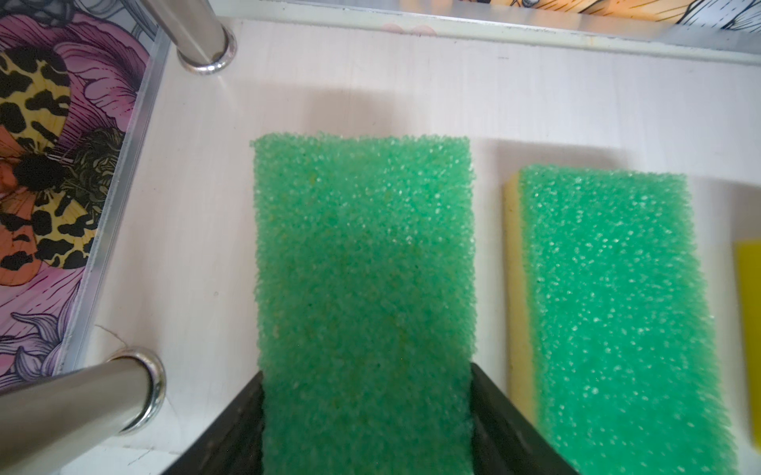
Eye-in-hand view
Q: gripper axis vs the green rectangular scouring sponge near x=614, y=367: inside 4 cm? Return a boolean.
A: False
